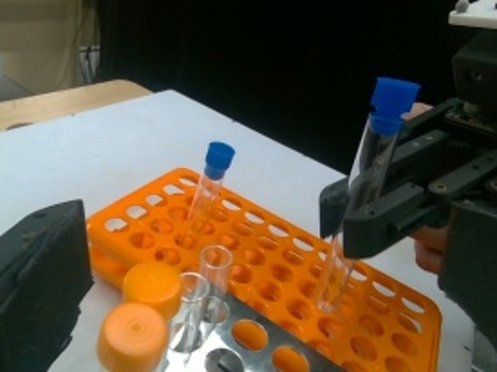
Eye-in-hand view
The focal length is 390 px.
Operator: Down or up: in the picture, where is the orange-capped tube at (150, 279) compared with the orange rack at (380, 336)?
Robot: up
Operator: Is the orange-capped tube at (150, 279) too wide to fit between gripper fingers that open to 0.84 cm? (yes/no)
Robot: yes
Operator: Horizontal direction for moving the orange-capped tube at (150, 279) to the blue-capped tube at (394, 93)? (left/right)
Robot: right
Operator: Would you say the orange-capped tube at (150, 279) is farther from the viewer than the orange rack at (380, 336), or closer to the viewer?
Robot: closer
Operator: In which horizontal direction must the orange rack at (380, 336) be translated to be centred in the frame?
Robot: left
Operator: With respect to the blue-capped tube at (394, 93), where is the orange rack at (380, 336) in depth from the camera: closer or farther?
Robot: farther
